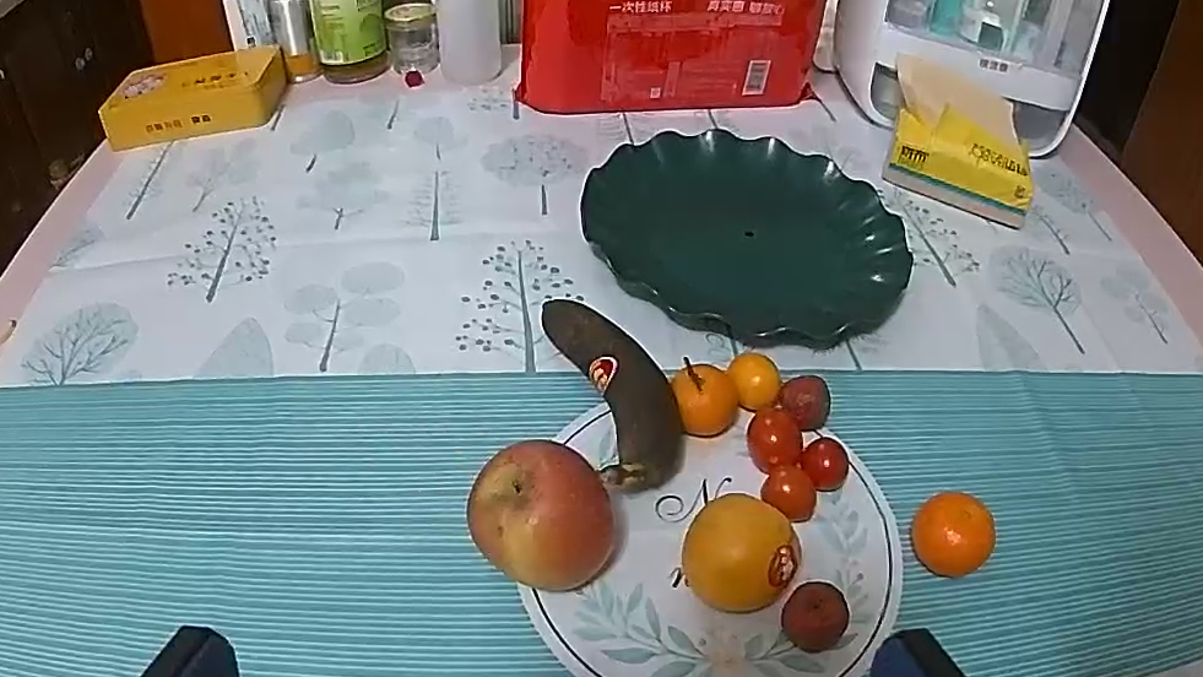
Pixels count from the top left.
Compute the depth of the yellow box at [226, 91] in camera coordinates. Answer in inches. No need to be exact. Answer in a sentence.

The camera is separated from the yellow box at [226, 91] by 25 in.

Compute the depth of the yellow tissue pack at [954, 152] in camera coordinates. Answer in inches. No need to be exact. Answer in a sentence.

The camera is separated from the yellow tissue pack at [954, 152] by 22 in.

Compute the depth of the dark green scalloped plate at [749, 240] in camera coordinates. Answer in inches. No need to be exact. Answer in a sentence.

The camera is separated from the dark green scalloped plate at [749, 240] by 21 in.

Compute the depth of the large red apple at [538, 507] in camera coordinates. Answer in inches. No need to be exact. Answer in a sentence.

The camera is separated from the large red apple at [538, 507] by 13 in.

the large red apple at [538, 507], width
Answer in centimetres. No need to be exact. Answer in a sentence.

Measured across, the large red apple at [538, 507] comes to 7 cm.

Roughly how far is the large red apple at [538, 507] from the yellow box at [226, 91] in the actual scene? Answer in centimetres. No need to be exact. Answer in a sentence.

The vector from the large red apple at [538, 507] to the yellow box at [226, 91] has a length of 56 cm.

